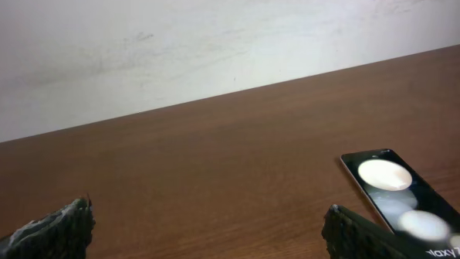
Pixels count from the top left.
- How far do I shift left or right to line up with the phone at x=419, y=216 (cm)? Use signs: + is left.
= -21.3
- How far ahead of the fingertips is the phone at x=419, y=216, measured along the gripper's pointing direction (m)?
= 0.120
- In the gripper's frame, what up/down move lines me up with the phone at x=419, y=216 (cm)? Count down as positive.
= 12.3
